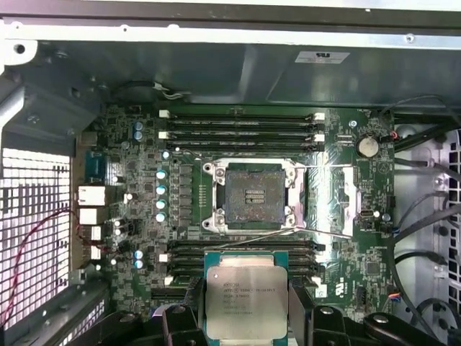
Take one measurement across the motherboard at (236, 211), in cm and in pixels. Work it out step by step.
Physical size ≈ 28.6 cm
Edges: (109, 210), (393, 213)
Apparent size = √((393 - 109)² + (213 - 210)²) = 284 px
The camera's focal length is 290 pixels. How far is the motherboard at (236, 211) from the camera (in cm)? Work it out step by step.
Distance from the camera = focal length · physical size / apparent size = 290 · 28.6 / 284 = 29.2 cm
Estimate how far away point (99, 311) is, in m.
0.26
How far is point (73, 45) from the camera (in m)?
0.14
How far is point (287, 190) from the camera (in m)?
0.28
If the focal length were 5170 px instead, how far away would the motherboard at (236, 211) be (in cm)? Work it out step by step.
Distance from the camera = focal length · physical size / apparent size = 5170 · 28.6 / 284 = 520.6 cm
